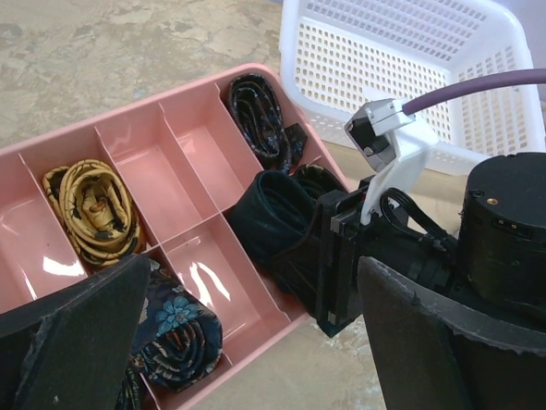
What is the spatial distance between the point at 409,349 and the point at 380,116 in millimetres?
146

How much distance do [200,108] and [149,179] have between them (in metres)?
0.09

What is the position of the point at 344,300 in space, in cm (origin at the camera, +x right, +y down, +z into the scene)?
(4.9, 6.6, 24.9)

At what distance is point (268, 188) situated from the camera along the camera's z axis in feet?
1.04

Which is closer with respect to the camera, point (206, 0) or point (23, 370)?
point (23, 370)

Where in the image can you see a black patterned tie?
(257, 119)

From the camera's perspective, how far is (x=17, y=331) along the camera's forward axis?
74 millimetres

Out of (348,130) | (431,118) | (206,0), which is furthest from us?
(431,118)

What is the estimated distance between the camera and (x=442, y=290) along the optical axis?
0.676ft

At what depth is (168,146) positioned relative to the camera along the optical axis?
0.36m

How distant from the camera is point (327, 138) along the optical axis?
17.67 inches

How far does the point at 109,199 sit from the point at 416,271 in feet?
0.79

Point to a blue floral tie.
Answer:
(178, 337)

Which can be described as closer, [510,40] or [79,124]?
[79,124]

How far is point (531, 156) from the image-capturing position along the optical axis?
6.49 inches

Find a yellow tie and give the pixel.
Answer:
[91, 207]

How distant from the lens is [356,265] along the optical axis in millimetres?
235

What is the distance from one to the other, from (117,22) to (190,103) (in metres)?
0.17

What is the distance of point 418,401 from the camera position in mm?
91

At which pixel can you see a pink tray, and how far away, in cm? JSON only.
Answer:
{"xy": [7, 230], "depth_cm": 32.3}

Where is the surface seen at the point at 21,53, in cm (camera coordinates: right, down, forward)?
(-26.7, -16.1, 37.7)
